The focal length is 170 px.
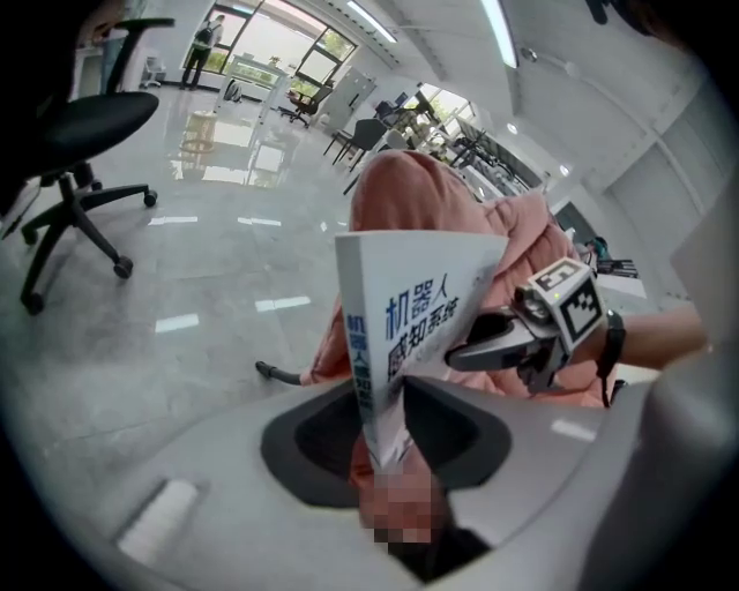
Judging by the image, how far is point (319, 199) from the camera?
3.908ft

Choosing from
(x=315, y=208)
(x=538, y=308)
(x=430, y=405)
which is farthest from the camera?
(x=315, y=208)

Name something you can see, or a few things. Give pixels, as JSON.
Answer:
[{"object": "book", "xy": [415, 311]}]

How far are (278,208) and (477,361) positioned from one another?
1.11m

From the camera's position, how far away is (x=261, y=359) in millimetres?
443

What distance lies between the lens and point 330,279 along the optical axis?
796 millimetres

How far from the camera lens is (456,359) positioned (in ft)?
0.50

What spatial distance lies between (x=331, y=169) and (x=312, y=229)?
143.9cm

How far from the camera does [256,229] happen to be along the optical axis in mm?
686

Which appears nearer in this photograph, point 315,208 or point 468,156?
point 315,208

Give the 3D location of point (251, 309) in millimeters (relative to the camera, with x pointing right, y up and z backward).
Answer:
(-412, -54, -499)

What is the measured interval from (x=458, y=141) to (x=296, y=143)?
235.9 cm

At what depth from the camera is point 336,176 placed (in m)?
1.75

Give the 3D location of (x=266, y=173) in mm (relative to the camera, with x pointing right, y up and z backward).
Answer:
(-785, 854, -970)

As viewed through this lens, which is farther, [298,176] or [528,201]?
[298,176]

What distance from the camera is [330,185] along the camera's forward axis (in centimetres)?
148.0

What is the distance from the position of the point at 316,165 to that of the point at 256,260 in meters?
1.64

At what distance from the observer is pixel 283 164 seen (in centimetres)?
119.7
